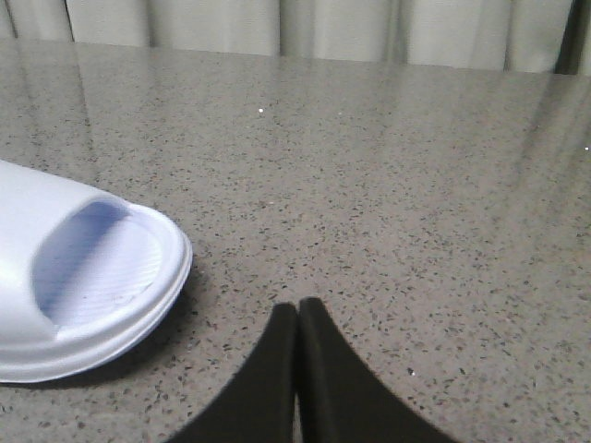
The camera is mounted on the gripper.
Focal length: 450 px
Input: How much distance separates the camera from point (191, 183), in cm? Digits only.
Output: 29.4
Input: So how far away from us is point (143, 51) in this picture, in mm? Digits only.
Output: 569
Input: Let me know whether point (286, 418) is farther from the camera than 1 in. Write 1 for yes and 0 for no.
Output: 1
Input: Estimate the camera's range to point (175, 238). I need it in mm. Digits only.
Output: 195
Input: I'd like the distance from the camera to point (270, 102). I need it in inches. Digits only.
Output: 17.1
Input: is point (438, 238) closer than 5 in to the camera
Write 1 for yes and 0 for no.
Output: 0
